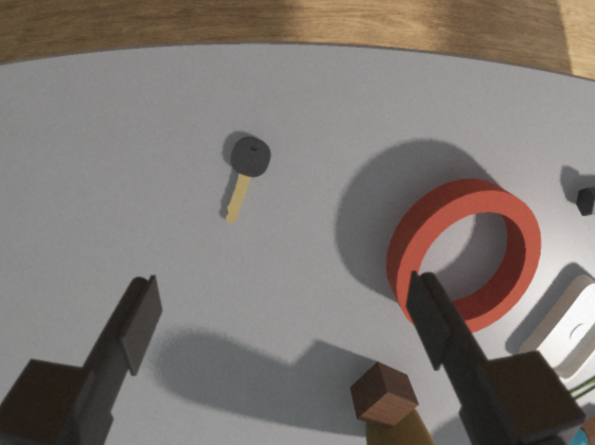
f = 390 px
Q1. Which side would I find the coin on relative to my fingers, left or right? Tell me briefly.
A1. Right.

Q2. How far sideways must you move the gripper to be aligned with the cube at pixel (383, 396)? Tell me briefly.
A2. 0.068 meters right, approximately.

Q3. If I'm looking through this camera, how far away is the roll of tape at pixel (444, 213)? Tell me briefly.
A3. Roughly 0.201 meters.

Q4. how much do we shift the wrist sideways to center the fingers on the tray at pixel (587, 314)
Answer in a sentence.
A4. It comes to 0.267 meters right.

Q5. What is the vertical displacement of pixel (567, 138) from the gripper axis in the gripper's own frame? Tell me briefly.
A5. 0.030 meters up relative to the gripper axis.

Q6. Find: distance between gripper tips and the key. Tell me briefly.
A6. approx 0.107 meters

